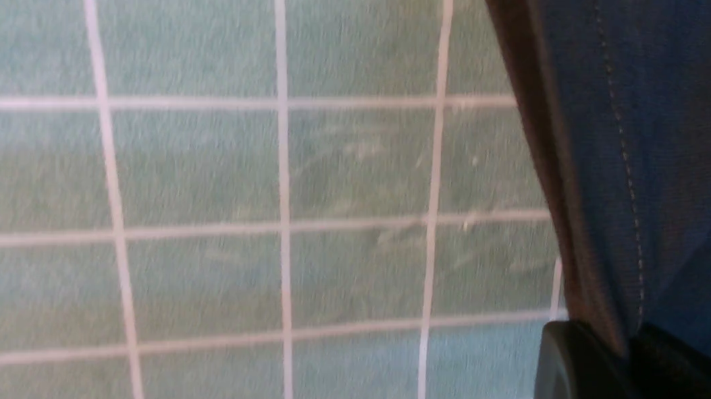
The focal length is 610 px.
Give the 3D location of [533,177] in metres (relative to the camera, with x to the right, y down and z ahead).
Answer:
(0.058, -0.007, 0.200)

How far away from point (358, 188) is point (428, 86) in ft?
0.12

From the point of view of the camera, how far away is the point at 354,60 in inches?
6.92

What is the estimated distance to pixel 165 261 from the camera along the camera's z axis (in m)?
0.18

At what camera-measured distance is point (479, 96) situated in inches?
7.37

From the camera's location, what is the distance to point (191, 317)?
0.628 ft

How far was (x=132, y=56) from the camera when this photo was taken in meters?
0.16

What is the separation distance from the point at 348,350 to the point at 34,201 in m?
0.11

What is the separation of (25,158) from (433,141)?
11.6cm

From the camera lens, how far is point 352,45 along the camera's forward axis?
174 millimetres

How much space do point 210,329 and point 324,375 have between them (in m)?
0.04

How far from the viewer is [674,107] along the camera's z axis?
164 millimetres

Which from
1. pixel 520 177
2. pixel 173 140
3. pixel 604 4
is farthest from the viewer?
pixel 520 177

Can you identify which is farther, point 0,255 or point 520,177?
point 520,177

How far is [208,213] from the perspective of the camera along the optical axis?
0.597 ft

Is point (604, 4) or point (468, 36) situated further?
point (468, 36)

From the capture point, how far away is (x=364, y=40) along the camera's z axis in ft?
0.57

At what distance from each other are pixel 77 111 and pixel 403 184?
0.311 ft

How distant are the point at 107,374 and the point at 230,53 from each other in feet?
0.35

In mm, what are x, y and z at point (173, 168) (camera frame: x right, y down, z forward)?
(-52, -9, 176)

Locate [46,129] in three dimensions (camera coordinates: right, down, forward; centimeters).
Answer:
(-8.2, -1.9, 16.5)

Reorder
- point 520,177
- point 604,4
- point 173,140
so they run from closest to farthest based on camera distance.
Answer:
1. point 604,4
2. point 173,140
3. point 520,177
